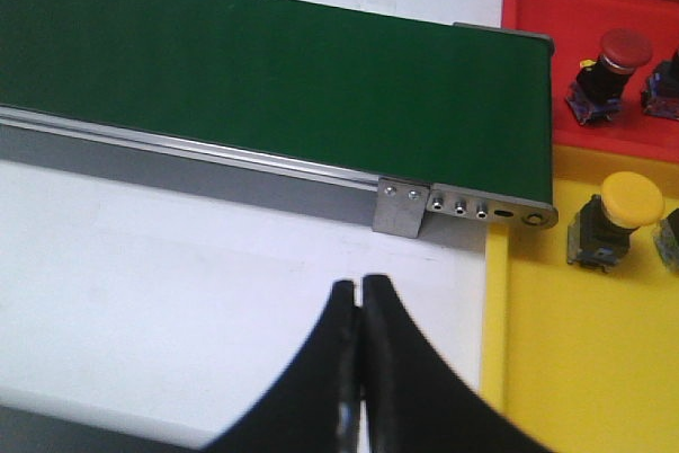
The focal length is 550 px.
<question>If you cropped rows off the bottom of the photo one at a time, which of the yellow button at <632, 198> or the red button at <626, 47> would disappear first?</question>
<answer>the yellow button</answer>
<question>Would moving the gripper left in the camera's view bring it closer to the yellow button at <632, 198>?</question>
<answer>no</answer>
